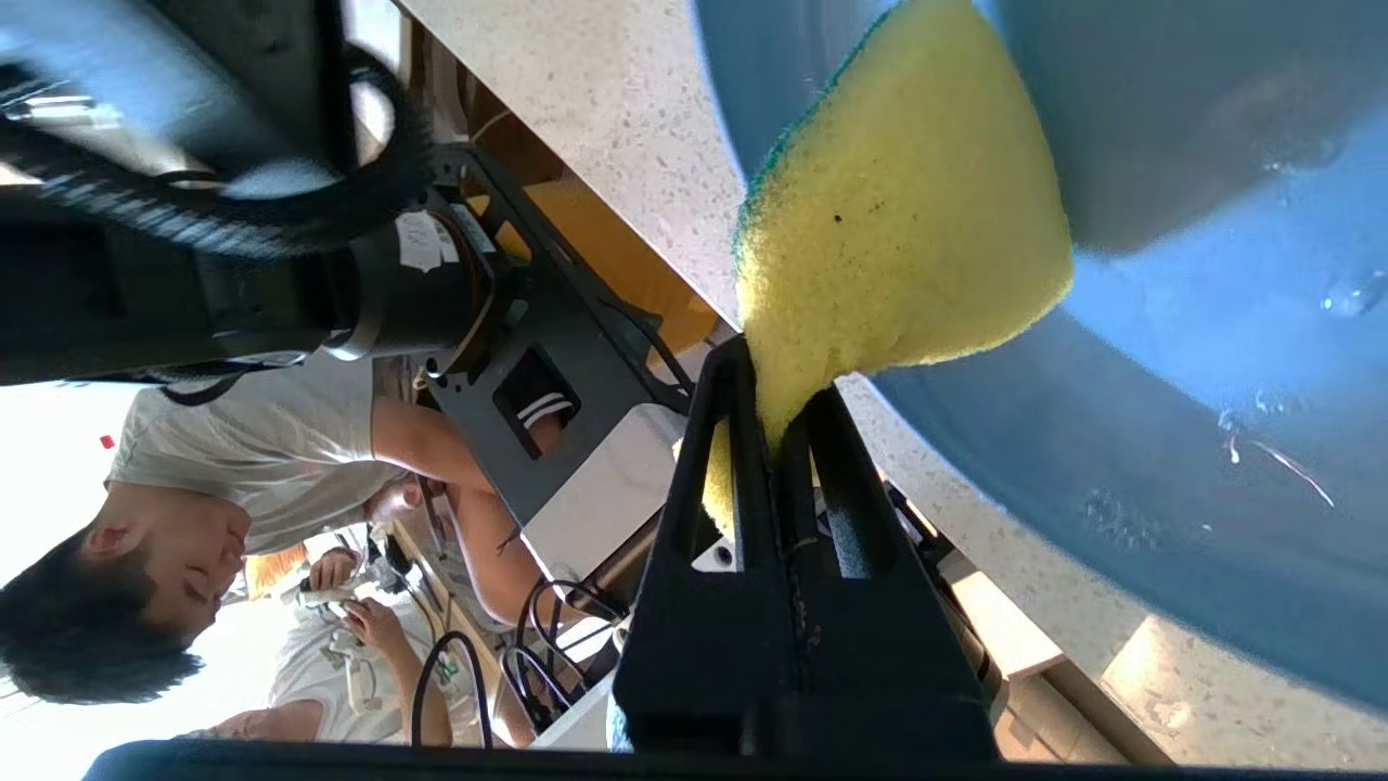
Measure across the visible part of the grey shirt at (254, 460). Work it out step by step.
Actual size: about 29.0 cm
Opposite edges: (143, 484), (370, 436)
Size in the image = sqrt((370 - 143)^2 + (484 - 436)^2) = 232 px
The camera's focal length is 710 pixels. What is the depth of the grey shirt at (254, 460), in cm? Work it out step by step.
Depth = focal length * actual size / size in the image = 710 * 29.0 / 232 = 88.8 cm
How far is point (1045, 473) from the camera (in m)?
0.165
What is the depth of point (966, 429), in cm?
17.0
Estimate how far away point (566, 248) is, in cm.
41.3
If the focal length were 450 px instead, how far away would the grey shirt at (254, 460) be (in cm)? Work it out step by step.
Depth = focal length * actual size / size in the image = 450 * 29.0 / 232 = 56.2 cm
